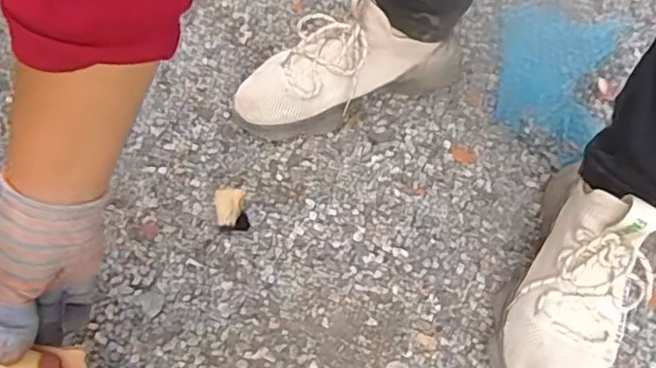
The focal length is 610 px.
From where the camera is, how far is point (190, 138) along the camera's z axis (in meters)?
0.674

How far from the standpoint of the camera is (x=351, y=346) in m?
0.535

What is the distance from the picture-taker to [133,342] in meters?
0.523

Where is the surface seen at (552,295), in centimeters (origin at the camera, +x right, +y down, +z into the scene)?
(19.2, 9.6, 51.6)

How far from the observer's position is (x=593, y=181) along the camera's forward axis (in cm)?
52.6

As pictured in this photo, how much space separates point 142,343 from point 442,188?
337 mm

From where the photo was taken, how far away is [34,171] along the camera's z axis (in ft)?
1.205

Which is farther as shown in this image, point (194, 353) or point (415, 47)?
point (415, 47)

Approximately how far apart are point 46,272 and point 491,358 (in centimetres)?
36.5

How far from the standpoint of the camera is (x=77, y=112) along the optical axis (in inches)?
13.83

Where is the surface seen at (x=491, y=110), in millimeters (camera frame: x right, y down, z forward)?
(186, -81, 709)

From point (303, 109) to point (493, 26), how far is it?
301 millimetres

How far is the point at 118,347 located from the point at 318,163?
27.6 cm

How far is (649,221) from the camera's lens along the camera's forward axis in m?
0.486

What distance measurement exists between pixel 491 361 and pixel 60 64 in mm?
408

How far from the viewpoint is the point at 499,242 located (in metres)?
0.614

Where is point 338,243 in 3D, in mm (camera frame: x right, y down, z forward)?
(10, 60, 596)

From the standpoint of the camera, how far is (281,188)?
2.089 feet

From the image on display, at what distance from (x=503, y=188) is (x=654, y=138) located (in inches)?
8.12

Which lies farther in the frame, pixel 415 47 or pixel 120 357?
pixel 415 47
